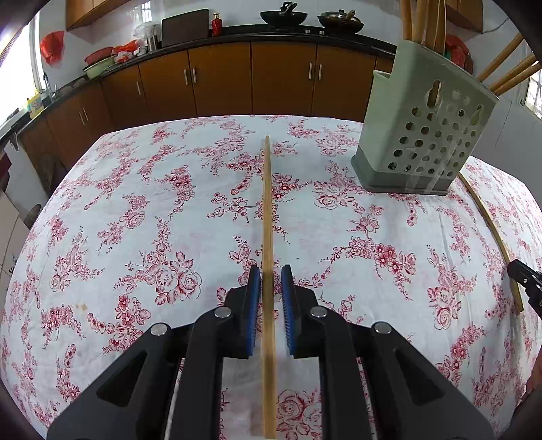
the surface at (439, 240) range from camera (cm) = 14.5
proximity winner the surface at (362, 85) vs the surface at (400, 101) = surface at (400, 101)
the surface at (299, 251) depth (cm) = 14.2
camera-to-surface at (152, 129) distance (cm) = 26.6
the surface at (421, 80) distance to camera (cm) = 9.2
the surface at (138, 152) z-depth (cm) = 22.8
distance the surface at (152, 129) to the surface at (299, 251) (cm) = 28.9
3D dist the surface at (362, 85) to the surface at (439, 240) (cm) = 130.0
